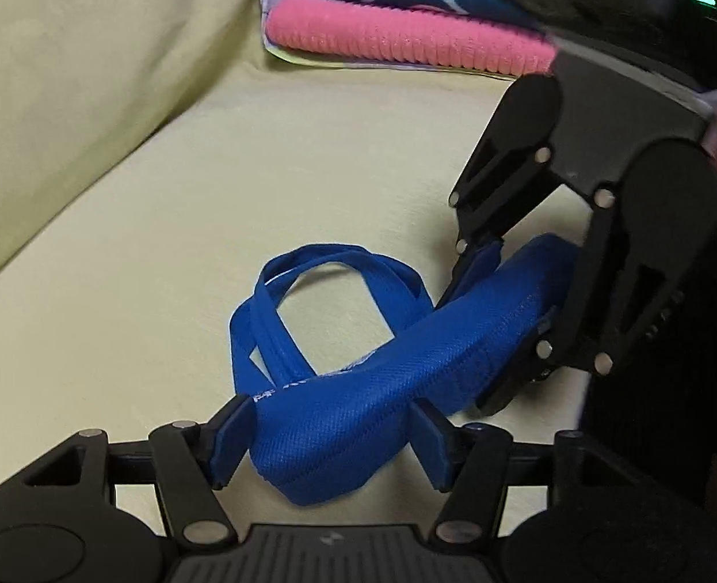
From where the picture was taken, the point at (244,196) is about 38 cm away.
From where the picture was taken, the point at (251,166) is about 42 cm away.
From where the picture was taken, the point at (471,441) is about 10 cm away.
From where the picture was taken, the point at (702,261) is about 11 cm away.
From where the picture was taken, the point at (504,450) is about 9 cm away.
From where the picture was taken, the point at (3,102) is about 31 cm away.
